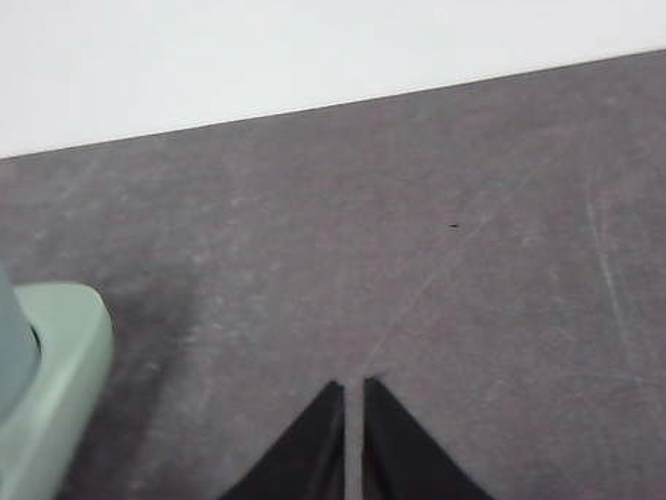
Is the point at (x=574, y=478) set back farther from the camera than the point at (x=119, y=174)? no
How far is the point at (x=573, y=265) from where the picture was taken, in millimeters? 400
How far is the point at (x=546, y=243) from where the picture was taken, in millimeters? 422
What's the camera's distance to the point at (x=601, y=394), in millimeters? 311
